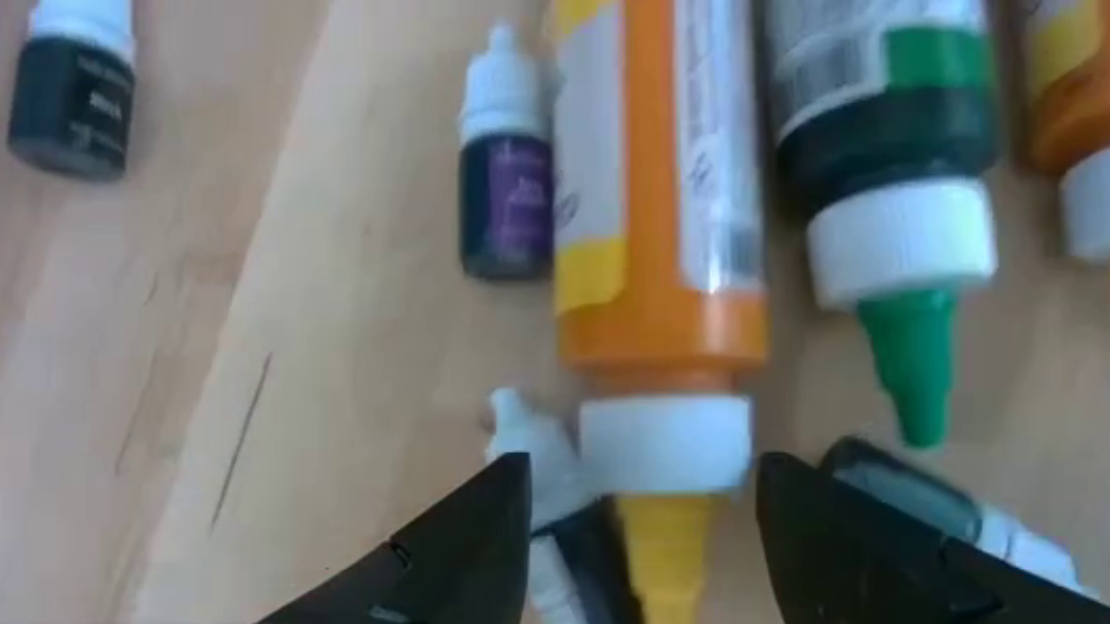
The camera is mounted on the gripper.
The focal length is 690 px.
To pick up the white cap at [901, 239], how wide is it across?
Something like 1.6 centimetres.

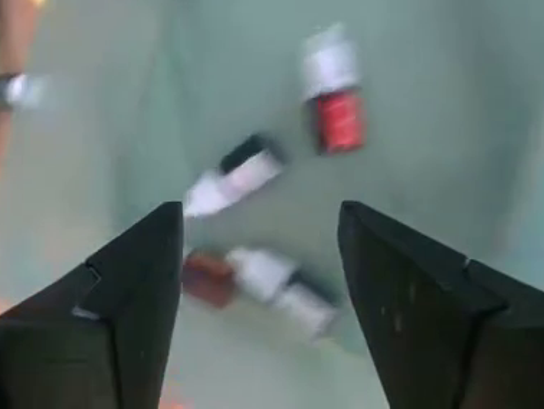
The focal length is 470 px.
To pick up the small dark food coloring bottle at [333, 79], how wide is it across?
Something like 2.1 centimetres.

